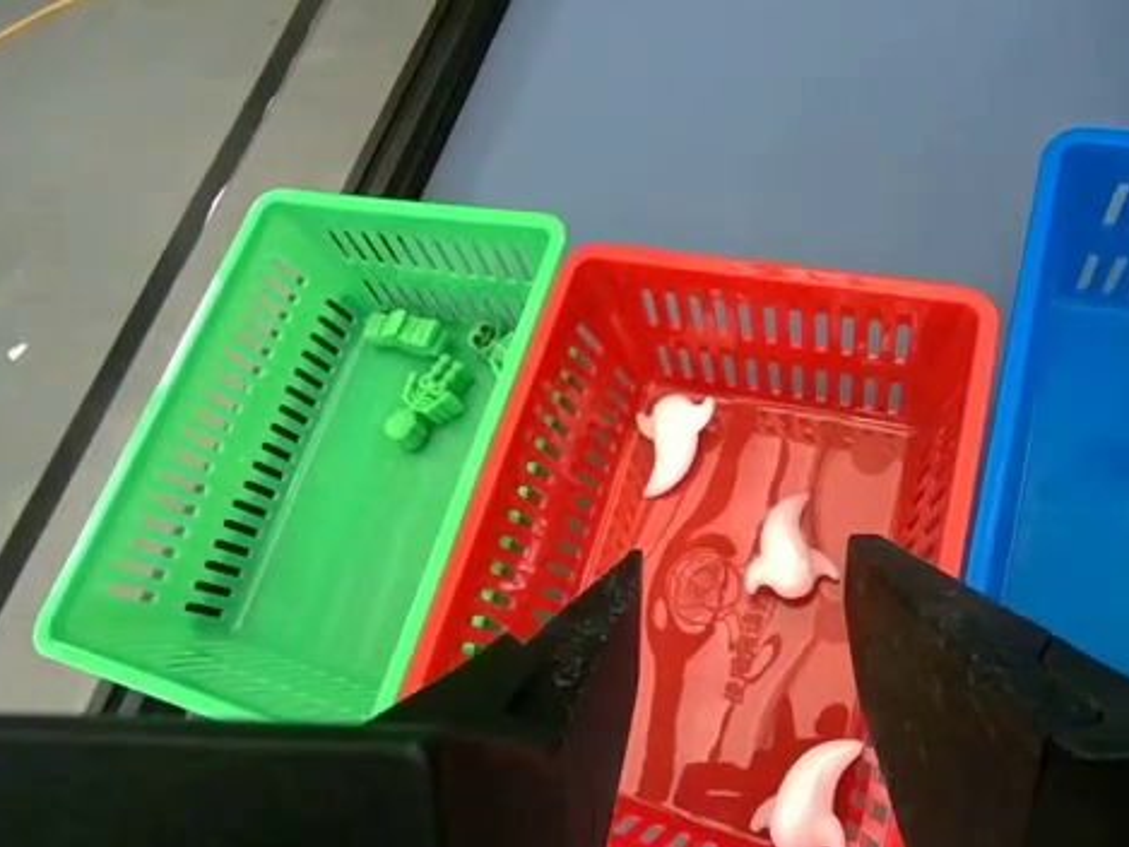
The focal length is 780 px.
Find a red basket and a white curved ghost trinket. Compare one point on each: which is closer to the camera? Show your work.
Red basket: pixel (843, 359), depth ≈ 21.4 cm
White curved ghost trinket: pixel (672, 424), depth ≈ 23.8 cm
Compare the depths: 21.4 < 23.8
Closer to the camera: red basket
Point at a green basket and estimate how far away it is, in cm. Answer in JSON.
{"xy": [244, 590], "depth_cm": 25.6}
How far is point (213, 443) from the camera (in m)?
0.243
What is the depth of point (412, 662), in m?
0.180
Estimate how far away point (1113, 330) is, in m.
0.226
